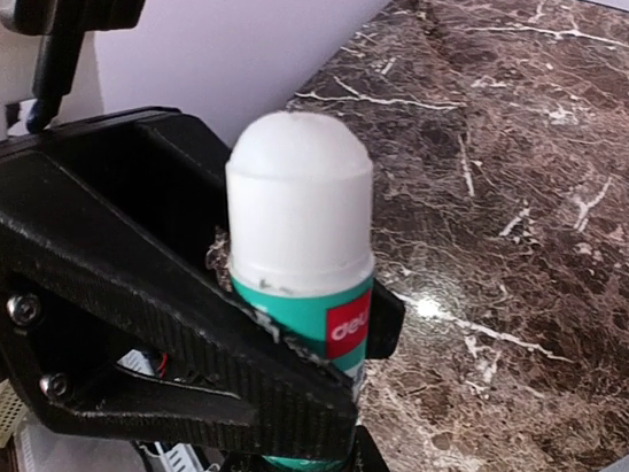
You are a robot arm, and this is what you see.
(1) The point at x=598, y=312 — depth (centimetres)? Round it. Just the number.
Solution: 26
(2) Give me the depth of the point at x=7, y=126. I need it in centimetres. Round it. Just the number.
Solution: 7
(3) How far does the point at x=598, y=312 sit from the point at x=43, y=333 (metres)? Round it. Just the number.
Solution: 0.35
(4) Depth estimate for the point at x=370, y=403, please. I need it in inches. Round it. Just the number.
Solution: 13
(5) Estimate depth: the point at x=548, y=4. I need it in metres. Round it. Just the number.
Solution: 0.44
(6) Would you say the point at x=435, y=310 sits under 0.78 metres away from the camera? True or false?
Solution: true
